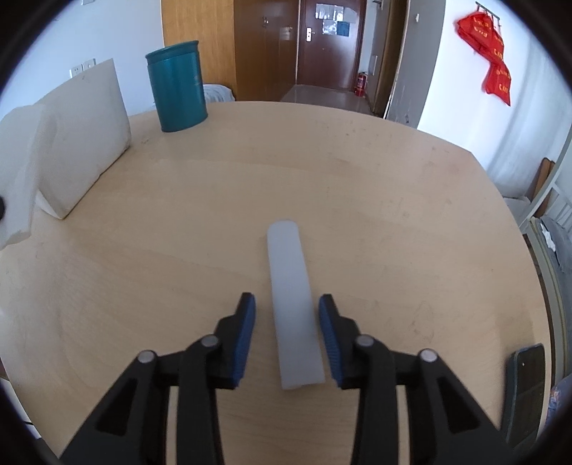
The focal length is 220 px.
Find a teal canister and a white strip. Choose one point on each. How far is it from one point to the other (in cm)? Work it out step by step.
Teal canister: at (179, 94), depth: about 24.4 cm
White strip: at (295, 318), depth: about 12.2 cm
Gap in the image plane: about 31.4 cm
Depth gap = 24.4 - 12.2 = 12.2 cm
Straight-line distance = sqrt(gap in the image plane^2 + depth gap^2) = sqrt(31.4^2 + 12.2^2) = 33.7 cm
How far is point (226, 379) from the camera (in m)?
0.063
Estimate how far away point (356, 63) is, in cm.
255.4
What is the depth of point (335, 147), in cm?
24.6
